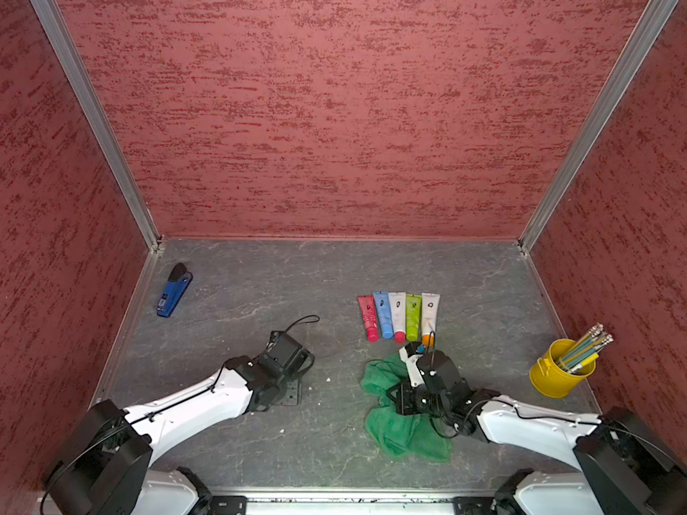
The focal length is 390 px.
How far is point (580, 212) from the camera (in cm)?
102.6
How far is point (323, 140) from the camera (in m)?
0.99
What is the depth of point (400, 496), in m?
0.79
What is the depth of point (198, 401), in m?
0.52
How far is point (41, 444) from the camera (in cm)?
78.4
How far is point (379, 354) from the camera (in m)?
1.00
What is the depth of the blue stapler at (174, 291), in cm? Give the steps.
Opposite edges: (161, 317), (186, 265)
Real span ≈ 15.9 cm
Span in the image = √((186 − 161)² + (317 − 265)²) = 58 px
Distance from the camera = focal length × real span ÷ span in the image = 390 × 15.9 ÷ 58 = 106.9 cm
